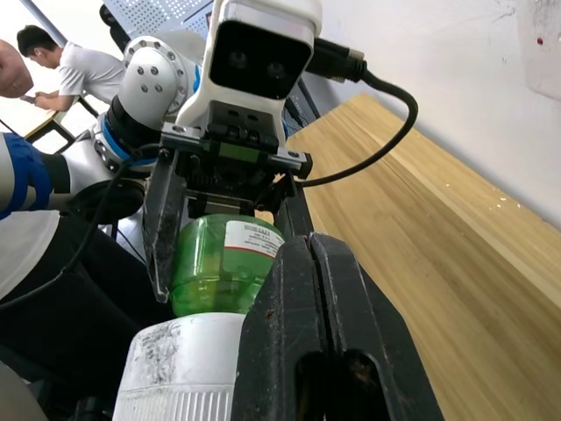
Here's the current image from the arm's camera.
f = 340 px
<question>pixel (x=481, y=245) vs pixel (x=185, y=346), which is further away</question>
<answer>pixel (x=481, y=245)</answer>
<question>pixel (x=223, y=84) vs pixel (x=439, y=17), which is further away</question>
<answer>pixel (x=439, y=17)</answer>
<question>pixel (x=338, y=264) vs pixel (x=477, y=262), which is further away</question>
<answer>pixel (x=477, y=262)</answer>
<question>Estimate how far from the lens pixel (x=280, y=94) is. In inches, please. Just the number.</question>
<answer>6.6</answer>
